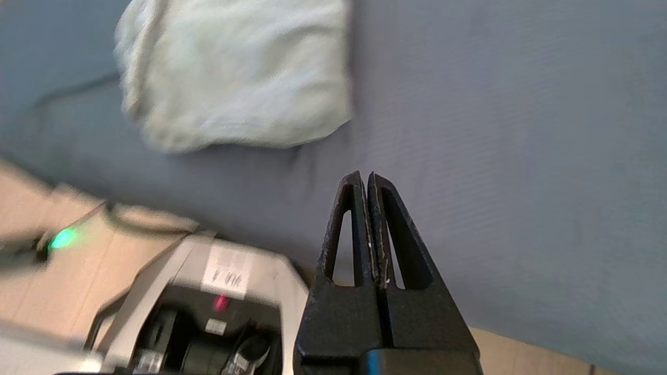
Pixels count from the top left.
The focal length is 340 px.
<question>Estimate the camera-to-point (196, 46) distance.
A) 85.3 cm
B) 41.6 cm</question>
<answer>B</answer>
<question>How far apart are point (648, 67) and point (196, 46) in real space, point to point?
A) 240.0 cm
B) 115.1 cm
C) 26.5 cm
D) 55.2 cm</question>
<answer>D</answer>
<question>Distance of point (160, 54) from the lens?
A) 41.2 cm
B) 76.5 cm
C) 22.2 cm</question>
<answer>A</answer>
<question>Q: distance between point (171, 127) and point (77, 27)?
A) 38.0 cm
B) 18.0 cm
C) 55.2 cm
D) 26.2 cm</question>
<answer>D</answer>
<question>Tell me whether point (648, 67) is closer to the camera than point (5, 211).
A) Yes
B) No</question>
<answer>A</answer>
